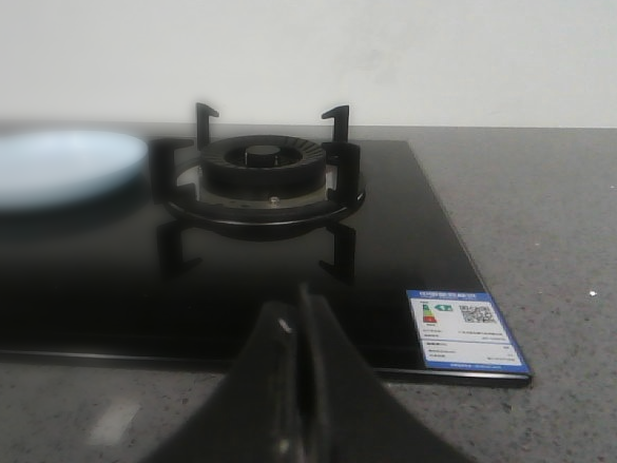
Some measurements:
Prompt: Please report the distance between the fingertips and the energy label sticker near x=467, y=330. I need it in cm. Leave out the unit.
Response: 17.4

